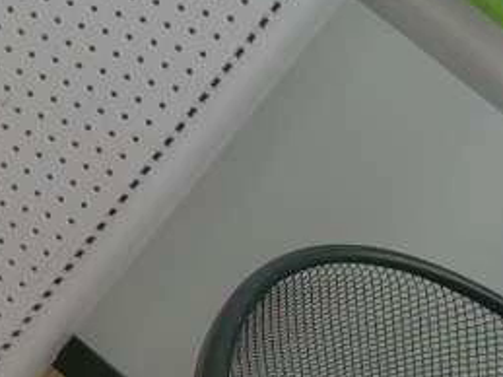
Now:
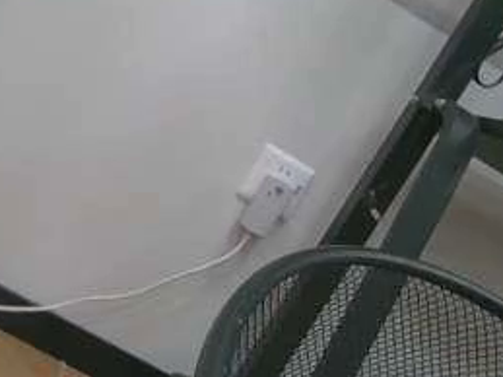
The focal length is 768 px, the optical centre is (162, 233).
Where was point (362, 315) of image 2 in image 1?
out of view
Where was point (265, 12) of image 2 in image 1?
out of view
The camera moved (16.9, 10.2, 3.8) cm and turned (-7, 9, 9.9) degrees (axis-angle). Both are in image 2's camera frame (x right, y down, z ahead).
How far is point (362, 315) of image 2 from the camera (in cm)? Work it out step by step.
Same point in image 1: out of view, so can't triangulate
Estimated depth ≈ 84.2 cm
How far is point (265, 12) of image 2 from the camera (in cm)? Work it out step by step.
Same point in image 1: out of view, so can't triangulate
Estimated depth ≈ 105.6 cm
